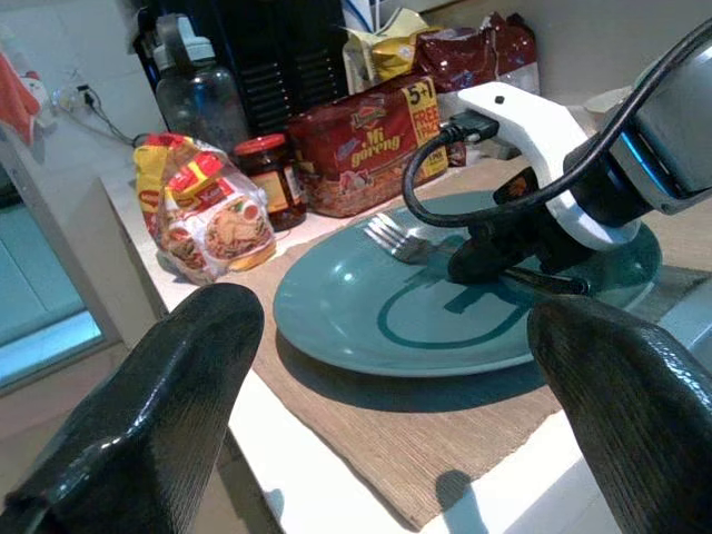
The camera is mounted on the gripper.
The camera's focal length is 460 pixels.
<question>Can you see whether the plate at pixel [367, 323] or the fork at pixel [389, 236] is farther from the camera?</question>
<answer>fork</answer>
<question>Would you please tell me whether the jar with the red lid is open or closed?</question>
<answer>The jar is closed, with its red lid on.</answer>
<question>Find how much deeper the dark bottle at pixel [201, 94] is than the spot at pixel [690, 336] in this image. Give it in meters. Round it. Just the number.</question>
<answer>0.29</answer>
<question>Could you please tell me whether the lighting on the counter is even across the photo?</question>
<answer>No, the lighting is uneven, with very bright patches on the counter and dark shadows elsewhere.</answer>
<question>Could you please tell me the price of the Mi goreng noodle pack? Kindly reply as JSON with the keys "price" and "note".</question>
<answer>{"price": null, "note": "I can't tell the price of the noodle pack from this photo."}</answer>
